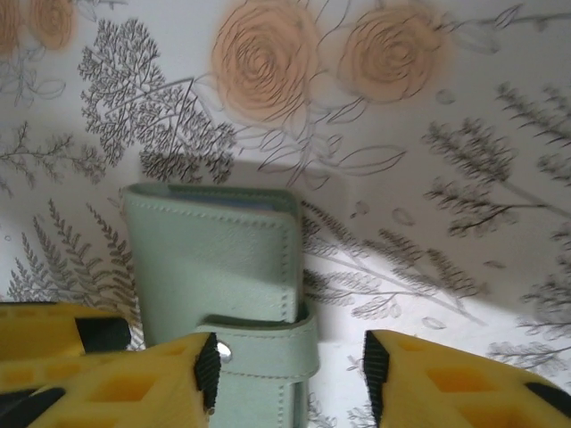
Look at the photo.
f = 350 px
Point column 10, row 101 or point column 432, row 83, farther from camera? Point column 10, row 101
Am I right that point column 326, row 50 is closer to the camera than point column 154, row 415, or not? No
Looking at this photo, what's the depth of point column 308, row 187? Around 4.7 inches
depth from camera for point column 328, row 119 Around 4.4 inches
